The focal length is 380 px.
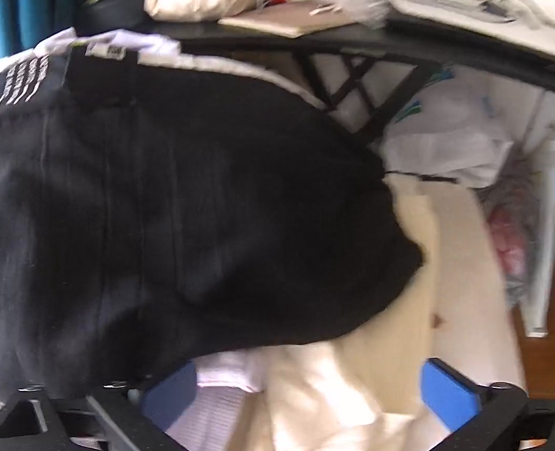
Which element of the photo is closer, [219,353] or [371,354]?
[219,353]

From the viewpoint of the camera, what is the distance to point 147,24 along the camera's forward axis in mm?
653

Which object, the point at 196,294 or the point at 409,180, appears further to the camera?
the point at 409,180

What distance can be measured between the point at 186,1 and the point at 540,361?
4.143 feet

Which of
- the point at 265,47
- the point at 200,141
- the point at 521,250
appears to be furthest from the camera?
the point at 521,250

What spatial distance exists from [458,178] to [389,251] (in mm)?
646

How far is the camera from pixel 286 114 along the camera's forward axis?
0.375 meters

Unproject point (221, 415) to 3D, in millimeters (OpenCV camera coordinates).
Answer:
(-46, 146, 276)

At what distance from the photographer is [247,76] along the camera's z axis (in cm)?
38.3

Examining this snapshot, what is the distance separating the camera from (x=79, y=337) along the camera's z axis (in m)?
0.227

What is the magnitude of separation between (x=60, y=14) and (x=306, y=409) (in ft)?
2.520

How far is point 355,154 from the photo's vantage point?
0.411m

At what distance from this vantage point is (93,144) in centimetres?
29.0

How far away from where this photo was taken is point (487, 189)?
93.9 cm

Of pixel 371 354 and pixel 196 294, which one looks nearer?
pixel 196 294

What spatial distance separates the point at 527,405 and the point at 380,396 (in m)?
0.296

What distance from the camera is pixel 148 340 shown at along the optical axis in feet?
0.809

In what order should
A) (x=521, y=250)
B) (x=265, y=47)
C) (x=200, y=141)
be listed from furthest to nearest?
(x=521, y=250), (x=265, y=47), (x=200, y=141)

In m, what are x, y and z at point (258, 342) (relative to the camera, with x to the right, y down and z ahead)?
(-0.015, 0.087, 0.282)

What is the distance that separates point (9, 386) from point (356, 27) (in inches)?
25.45

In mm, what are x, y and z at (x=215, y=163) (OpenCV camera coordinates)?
(-51, -51, 316)

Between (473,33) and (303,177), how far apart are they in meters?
0.428

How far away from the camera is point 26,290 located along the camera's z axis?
0.758ft
